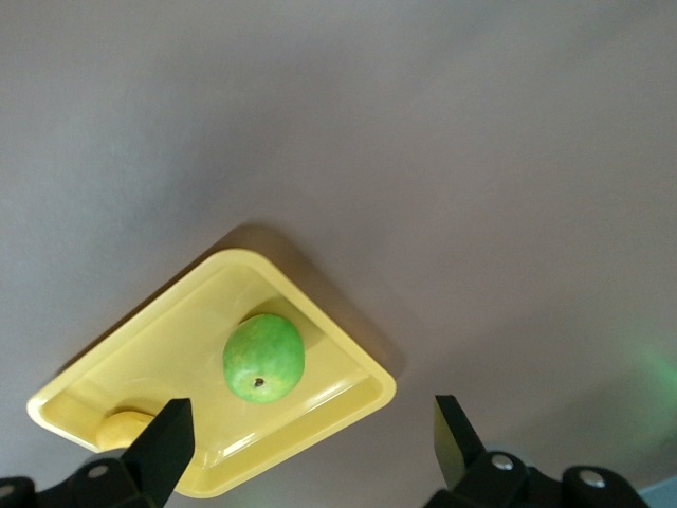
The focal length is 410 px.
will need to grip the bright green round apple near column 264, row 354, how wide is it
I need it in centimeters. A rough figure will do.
7
